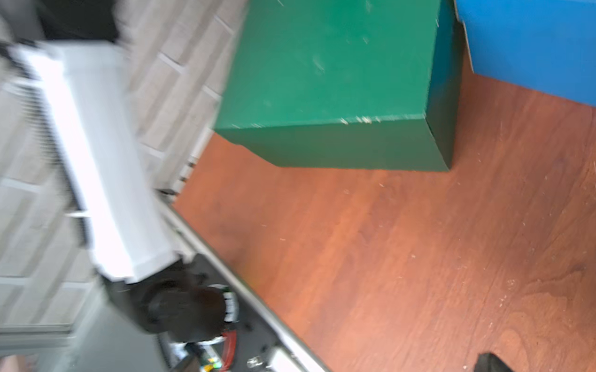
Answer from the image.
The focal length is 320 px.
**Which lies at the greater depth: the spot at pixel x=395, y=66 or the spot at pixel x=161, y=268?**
the spot at pixel x=161, y=268

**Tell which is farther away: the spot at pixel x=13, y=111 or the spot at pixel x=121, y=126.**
the spot at pixel x=13, y=111

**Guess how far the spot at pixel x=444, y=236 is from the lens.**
30.9 cm

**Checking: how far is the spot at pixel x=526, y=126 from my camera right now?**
29.5 cm

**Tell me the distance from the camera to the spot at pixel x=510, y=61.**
28.5 cm

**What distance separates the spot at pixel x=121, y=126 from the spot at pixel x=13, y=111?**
31.6 cm

